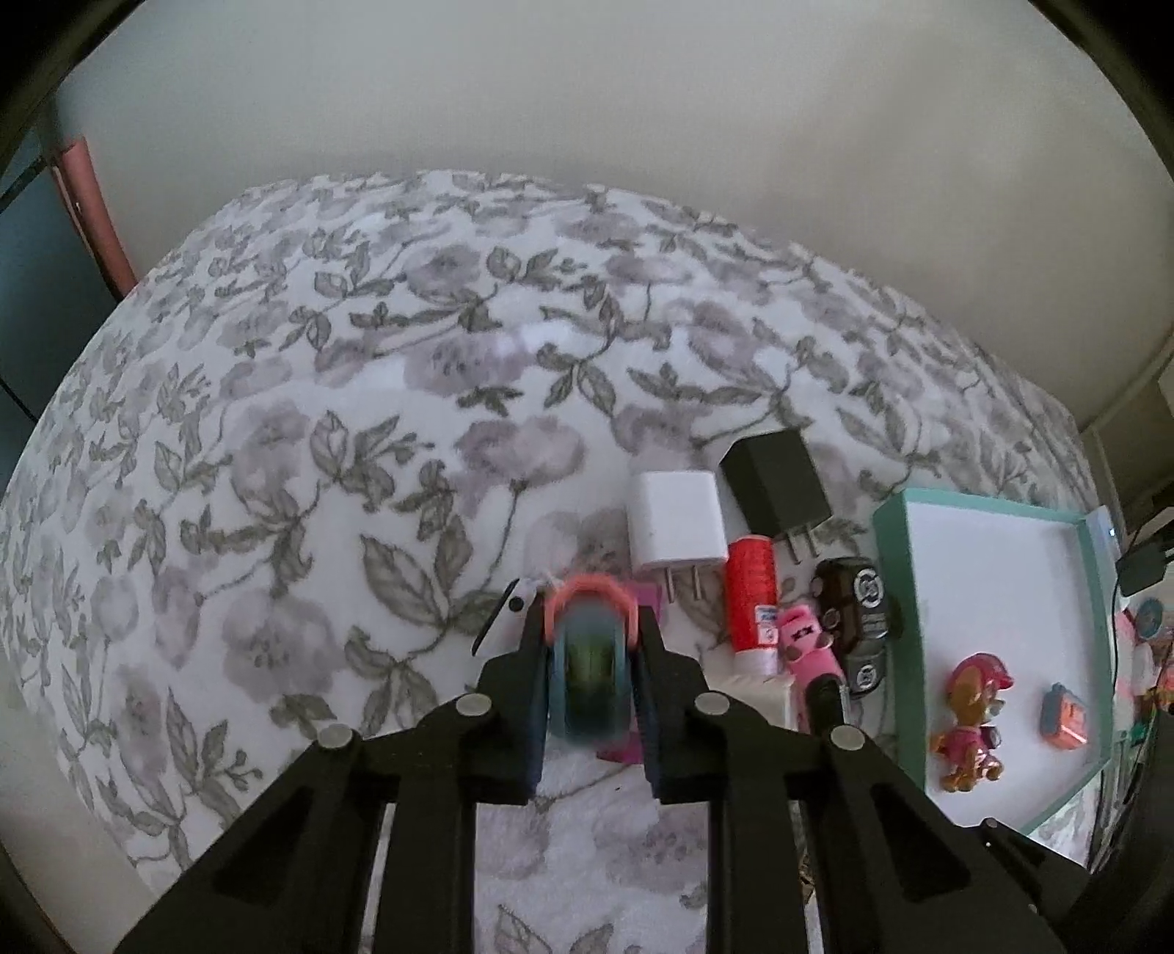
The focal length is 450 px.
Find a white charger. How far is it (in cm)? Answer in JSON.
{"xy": [674, 511], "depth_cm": 19.2}
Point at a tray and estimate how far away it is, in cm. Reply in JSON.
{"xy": [963, 548], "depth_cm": 21.8}
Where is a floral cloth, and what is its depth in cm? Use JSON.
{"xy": [373, 402], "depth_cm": 22.6}
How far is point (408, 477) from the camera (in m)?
0.217
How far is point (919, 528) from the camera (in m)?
0.222
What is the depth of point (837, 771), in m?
0.058
